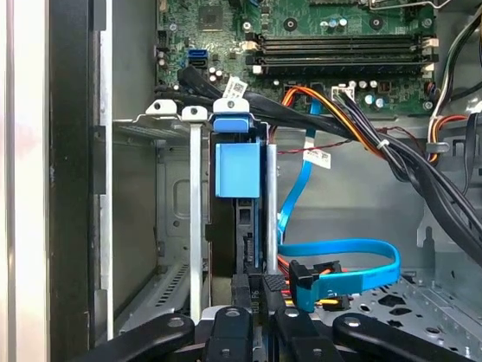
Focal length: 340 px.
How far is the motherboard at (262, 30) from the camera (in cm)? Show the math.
Actual size: about 24.2 cm
Edge pixels: (157, 30), (434, 30)
Size in the image = 434 - 157 = 277 px
Depth = focal length * actual size / size in the image = 340 * 24.2 / 277 = 29.7 cm
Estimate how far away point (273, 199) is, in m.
0.175
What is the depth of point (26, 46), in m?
0.338
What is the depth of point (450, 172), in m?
0.255
